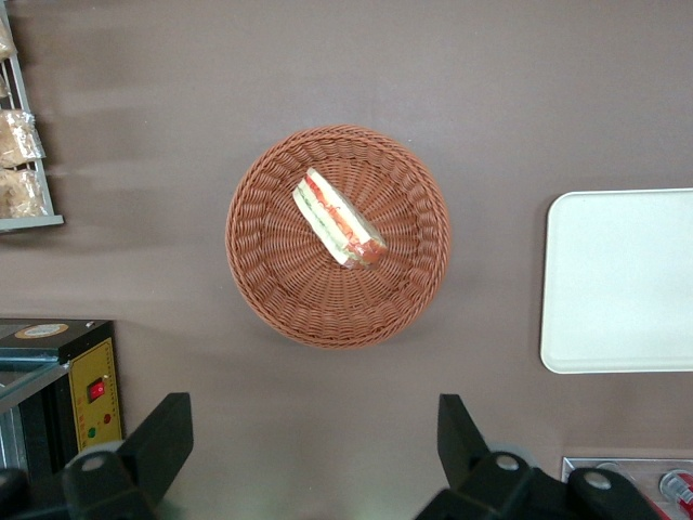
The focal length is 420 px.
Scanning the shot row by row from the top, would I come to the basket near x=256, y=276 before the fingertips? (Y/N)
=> Y.
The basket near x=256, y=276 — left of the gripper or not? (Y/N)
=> Y
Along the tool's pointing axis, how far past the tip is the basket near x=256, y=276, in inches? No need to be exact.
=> 17 in forward.
